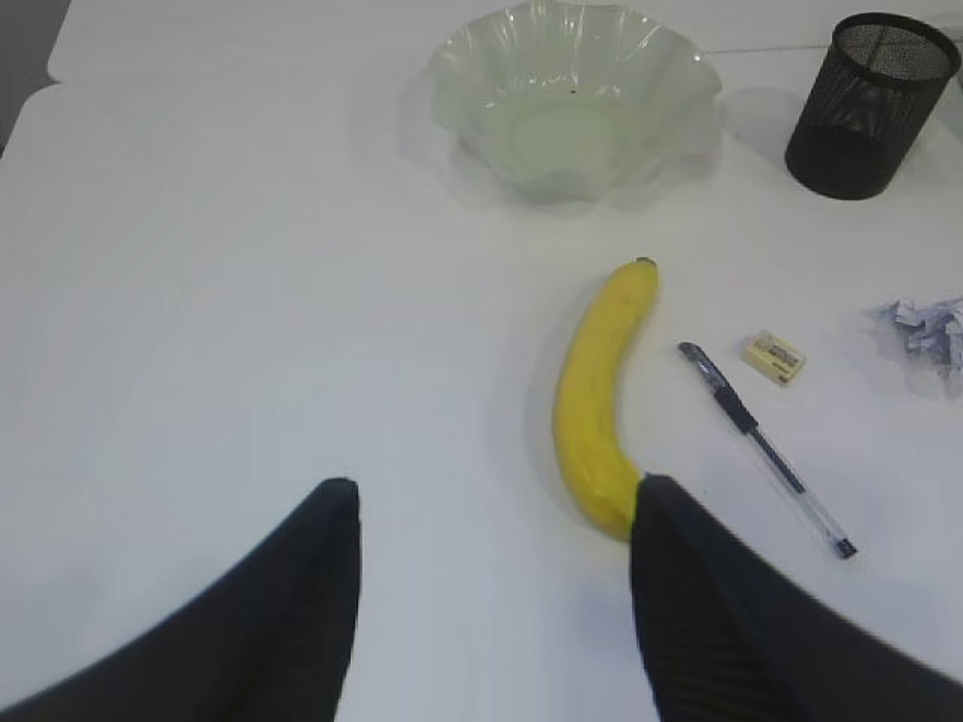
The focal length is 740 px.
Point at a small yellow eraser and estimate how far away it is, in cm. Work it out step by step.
Location: (771, 354)
Opposite edges: (763, 373), (783, 342)
Span in pixels = √((783 − 763)² + (373 − 342)²) = 37 px
Physical span ≈ 2.4 cm
Depth = focal length × physical span ÷ span in pixels = 740 × 2.4 ÷ 37 = 48.0 cm
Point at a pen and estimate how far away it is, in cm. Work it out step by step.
Location: (724, 391)
Opposite edges: (684, 342), (849, 555)
Span in pixels = √((849 − 684)² + (555 − 342)²) = 269 px
Physical span ≈ 14.8 cm
Depth = focal length × physical span ÷ span in pixels = 740 × 14.8 ÷ 269 = 40.7 cm
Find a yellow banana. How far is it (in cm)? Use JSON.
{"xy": [604, 480], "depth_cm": 38.4}
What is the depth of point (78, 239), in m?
0.52
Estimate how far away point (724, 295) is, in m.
0.50
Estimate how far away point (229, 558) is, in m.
0.39
